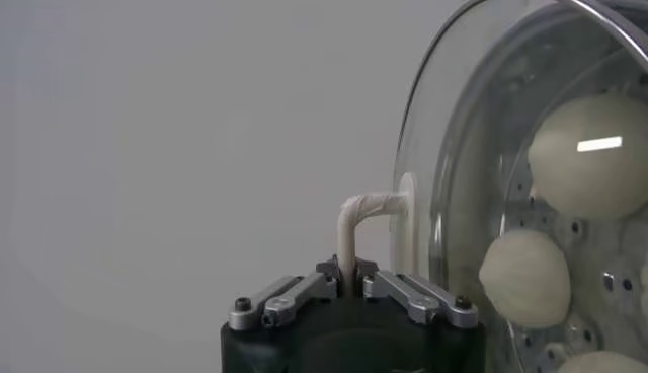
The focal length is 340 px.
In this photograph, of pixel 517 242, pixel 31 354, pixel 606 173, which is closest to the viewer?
pixel 606 173

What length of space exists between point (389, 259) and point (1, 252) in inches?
22.17

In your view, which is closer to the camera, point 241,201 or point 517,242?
point 517,242

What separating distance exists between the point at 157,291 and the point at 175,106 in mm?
271

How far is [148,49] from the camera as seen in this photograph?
499mm

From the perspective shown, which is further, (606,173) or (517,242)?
(517,242)

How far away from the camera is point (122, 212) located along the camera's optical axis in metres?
0.481

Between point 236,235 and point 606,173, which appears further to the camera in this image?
point 236,235

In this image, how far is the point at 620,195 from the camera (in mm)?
182

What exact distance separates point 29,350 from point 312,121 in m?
0.518

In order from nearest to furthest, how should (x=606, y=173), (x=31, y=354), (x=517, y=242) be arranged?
(x=606, y=173), (x=517, y=242), (x=31, y=354)

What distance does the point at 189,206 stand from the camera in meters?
0.489

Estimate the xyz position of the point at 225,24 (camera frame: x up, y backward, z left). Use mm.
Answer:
(267, -532, 158)

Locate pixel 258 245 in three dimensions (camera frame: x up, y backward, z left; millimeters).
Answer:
(-80, -501, 98)

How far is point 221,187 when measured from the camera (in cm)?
49.8

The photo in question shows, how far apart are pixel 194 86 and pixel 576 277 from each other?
0.514 meters

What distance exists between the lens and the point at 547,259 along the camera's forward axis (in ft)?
0.839

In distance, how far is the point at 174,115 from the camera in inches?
19.51

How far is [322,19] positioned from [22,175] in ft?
1.671

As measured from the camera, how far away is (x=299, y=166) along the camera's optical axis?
0.524 meters

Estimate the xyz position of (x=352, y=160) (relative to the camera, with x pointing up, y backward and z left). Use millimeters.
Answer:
(50, -534, -46)

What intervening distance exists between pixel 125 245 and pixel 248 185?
0.641ft

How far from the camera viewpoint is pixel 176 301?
18.84 inches
